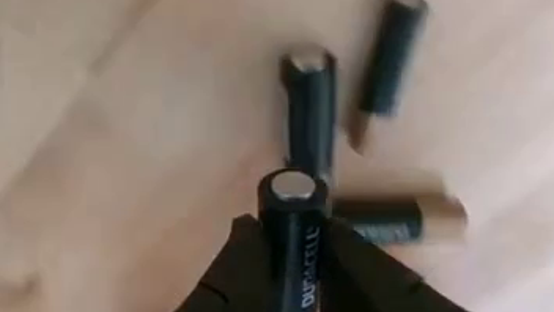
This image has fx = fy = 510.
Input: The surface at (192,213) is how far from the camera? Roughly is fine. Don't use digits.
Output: One hundred fifty-seven millimetres
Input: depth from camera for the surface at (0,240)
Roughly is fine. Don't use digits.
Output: One hundred forty-seven millimetres
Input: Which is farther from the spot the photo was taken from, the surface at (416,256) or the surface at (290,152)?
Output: The surface at (416,256)
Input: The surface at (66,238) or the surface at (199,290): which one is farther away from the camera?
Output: The surface at (66,238)
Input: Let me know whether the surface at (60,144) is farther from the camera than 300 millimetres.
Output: No
